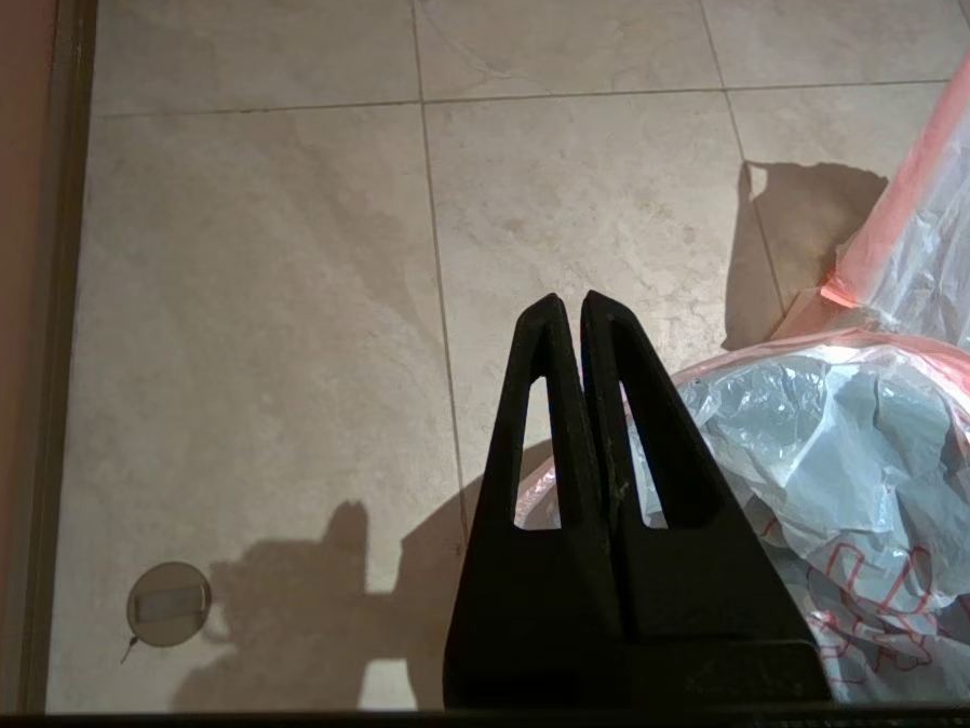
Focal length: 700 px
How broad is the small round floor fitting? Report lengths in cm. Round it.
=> About 6 cm.
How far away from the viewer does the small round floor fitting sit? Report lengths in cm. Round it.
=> Approximately 52 cm.
